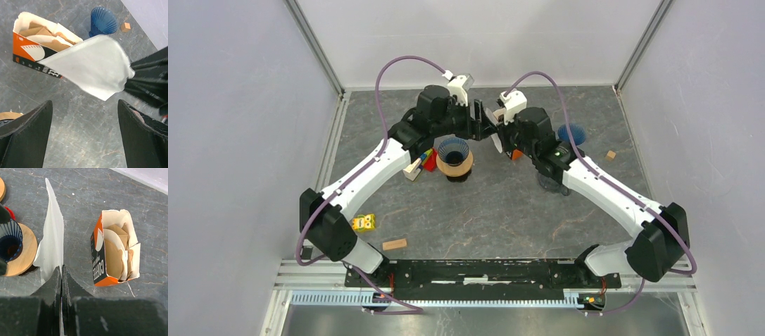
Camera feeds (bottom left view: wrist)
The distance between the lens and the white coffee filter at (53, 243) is 138 millimetres.
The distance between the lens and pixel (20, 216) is 428 millimetres.
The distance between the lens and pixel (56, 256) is 133 millimetres.
